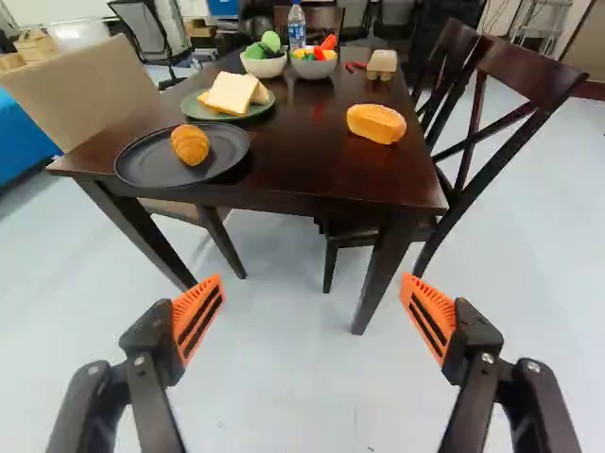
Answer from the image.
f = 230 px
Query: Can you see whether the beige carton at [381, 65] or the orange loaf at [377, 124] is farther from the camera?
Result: the beige carton
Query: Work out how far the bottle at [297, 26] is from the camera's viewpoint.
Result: around 0.77 m
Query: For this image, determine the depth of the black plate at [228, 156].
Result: around 0.45 m
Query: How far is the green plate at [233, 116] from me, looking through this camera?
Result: around 0.57 m
